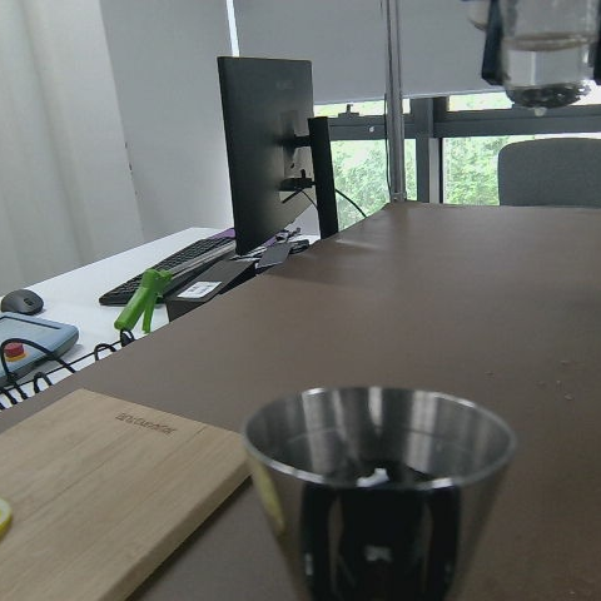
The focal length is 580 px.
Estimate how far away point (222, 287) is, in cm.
105.0
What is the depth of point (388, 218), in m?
1.305
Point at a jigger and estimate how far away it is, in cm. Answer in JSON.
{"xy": [377, 495], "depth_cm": 15.8}
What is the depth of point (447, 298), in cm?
81.7
